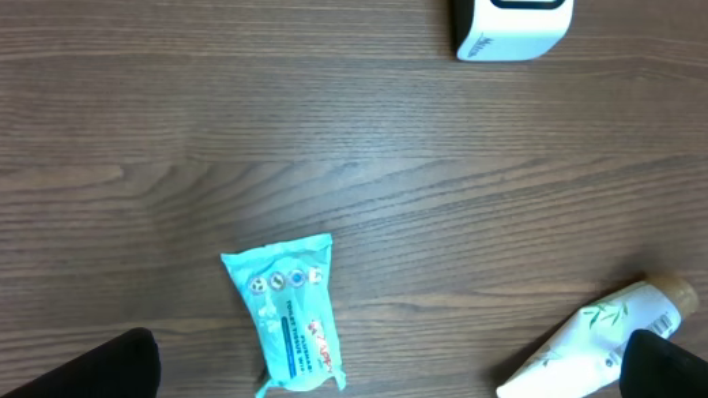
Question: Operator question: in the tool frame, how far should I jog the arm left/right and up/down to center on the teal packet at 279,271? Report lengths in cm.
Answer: 8.2 cm left and 13.4 cm down.

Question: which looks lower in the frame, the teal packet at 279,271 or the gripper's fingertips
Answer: The gripper's fingertips.

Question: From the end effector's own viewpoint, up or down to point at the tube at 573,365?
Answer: Down.

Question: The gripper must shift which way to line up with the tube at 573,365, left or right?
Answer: Right.

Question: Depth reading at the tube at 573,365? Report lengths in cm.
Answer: 39.1 cm.

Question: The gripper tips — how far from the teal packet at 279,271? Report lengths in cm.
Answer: 26.9 cm.

